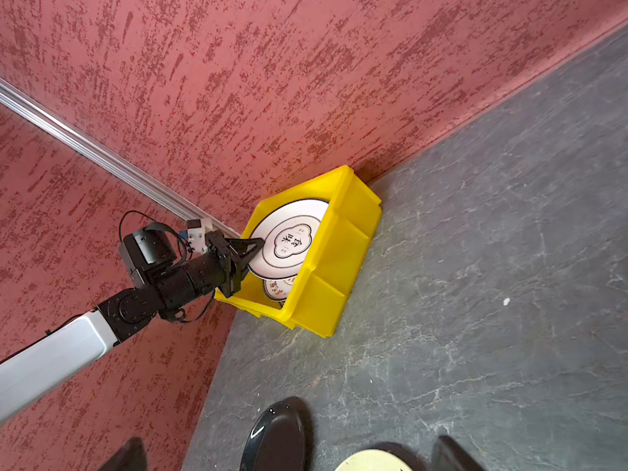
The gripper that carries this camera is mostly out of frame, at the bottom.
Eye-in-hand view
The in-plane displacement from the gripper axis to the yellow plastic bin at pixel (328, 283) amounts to 72 mm right and 164 mm down.
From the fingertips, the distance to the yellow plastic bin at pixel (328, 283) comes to 414 mm.
